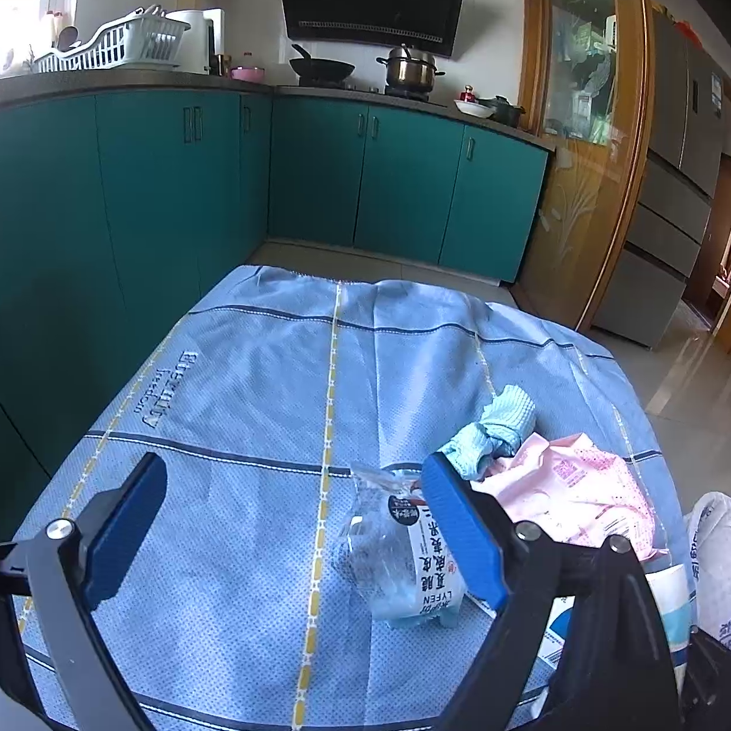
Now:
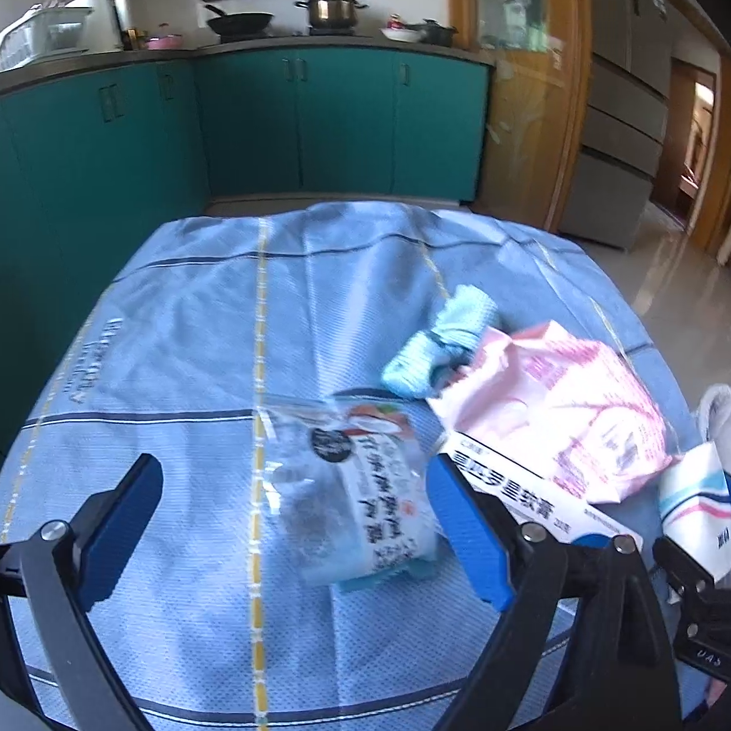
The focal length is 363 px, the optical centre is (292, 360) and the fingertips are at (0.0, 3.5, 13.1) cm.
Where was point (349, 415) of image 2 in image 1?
[412, 487]
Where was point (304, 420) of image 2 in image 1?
[382, 487]
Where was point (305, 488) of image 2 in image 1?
[366, 541]
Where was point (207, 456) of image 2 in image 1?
[276, 500]
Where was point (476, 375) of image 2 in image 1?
[516, 470]
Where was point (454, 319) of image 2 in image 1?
[498, 414]
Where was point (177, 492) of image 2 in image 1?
[246, 528]
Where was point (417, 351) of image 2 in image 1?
[469, 440]
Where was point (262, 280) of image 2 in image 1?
[334, 347]
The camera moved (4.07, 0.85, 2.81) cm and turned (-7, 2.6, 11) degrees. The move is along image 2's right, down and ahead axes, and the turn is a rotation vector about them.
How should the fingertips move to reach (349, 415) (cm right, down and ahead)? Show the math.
Same point in image 1: (412, 487)
Lens distortion: too large to triangulate
Estimated depth ≈ 15.0 cm
Right of the camera = (x - centre x) × depth / focal length = (349 - 292) × 15.0 / 363 = 2.4 cm
Down from the camera = (y - centre y) × depth / focal length = (415 - 360) × 15.0 / 363 = 2.3 cm
From the fingertips = (right, down, depth) - fingertips = (2.4, 2.3, 15.0) - (0.0, 3.5, 13.1) = (2.4, -1.2, 1.9) cm
Is that point where the fingertips would close? no
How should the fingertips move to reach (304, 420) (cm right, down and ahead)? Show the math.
Same point in image 1: (382, 487)
Lens distortion: too large to triangulate
Estimated depth ≈ 14.1 cm
Right of the camera = (x - centre x) × depth / focal length = (304 - 292) × 14.1 / 363 = 0.5 cm
Down from the camera = (y - centre y) × depth / focal length = (420 - 360) × 14.1 / 363 = 2.3 cm
From the fingertips = (right, down, depth) - fingertips = (0.5, 2.3, 14.1) - (0.0, 3.5, 13.1) = (0.5, -1.2, 1.0) cm
Is that point where the fingertips would close? maybe
